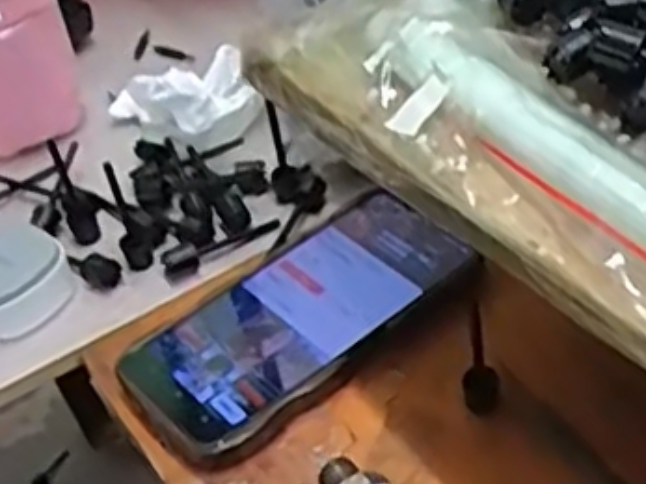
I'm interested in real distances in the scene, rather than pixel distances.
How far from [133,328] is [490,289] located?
167 mm

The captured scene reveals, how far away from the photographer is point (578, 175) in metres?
0.316

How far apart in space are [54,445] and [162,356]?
92.4 cm

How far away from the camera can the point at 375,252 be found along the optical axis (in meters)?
0.495

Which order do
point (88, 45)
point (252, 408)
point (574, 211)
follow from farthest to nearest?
point (88, 45) > point (252, 408) > point (574, 211)

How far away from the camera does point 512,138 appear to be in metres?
0.337

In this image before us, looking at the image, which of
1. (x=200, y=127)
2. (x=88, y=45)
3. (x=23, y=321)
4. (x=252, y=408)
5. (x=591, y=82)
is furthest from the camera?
(x=88, y=45)

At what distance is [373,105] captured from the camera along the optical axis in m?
0.371

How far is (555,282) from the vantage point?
1.011ft

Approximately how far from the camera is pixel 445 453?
1.417ft

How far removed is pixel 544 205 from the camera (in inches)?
12.57

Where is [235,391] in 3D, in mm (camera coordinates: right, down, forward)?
(-37, 64, 451)

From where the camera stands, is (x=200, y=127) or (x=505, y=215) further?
(x=200, y=127)

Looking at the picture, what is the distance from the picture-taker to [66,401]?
1286 millimetres

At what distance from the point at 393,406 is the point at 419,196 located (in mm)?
120

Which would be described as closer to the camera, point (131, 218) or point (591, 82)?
point (591, 82)

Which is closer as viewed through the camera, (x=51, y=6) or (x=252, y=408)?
(x=252, y=408)

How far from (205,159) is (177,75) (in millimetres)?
50

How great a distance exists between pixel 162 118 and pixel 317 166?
0.089 meters

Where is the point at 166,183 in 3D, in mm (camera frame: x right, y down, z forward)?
(-81, -30, 555)

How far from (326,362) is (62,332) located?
0.134 metres

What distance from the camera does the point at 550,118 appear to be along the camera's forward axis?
0.333m

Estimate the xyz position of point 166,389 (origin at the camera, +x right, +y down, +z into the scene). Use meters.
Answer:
(-0.067, 0.064, 0.453)
